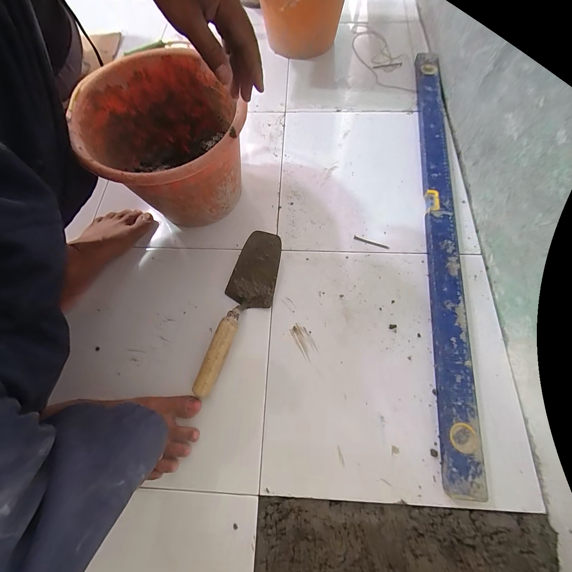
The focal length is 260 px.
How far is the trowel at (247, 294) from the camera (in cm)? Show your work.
Opposite edges: (260, 230), (204, 398)
Actual size ≈ 30.7 cm
Apparent size = √((260 - 204)² + (398 - 230)²) = 177 px
Distance = focal length × actual size / apparent size = 260 × 30.7 / 177 = 45.1 cm
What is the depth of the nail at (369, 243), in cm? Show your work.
Opposite edges: (353, 237), (389, 249)
Actual size ≈ 7.6 cm
Apparent size = √((389 - 353)² + (249 - 237)²) = 38 px
Distance = focal length × actual size / apparent size = 260 × 7.6 / 38 = 52.0 cm
